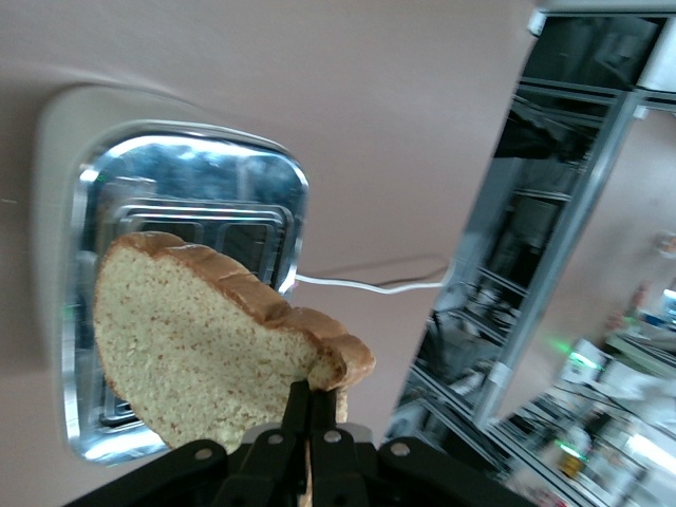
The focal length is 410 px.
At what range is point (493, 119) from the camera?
2.309 feet

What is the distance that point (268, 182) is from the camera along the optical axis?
0.878ft

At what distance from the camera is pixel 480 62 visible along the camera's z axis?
0.62 meters

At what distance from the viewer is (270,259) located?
301 mm

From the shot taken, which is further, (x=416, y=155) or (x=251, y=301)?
(x=416, y=155)

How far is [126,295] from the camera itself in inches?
7.52

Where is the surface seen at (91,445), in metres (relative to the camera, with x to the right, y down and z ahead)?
(-0.163, 0.124, 0.264)

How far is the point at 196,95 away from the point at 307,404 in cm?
34.4

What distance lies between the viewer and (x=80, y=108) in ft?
0.96

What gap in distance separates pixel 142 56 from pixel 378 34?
0.28 m

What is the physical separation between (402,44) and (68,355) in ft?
1.62

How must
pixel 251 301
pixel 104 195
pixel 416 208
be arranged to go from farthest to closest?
pixel 416 208
pixel 104 195
pixel 251 301

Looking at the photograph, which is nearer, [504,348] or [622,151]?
[622,151]

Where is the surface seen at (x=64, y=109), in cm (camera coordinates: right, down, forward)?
(-21.1, -11.2, 31.0)

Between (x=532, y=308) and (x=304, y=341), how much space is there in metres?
1.45

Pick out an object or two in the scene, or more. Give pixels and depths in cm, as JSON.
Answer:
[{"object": "bread", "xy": [200, 338], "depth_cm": 17.1}]

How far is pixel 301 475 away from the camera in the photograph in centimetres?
12.7

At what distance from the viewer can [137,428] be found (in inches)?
11.04
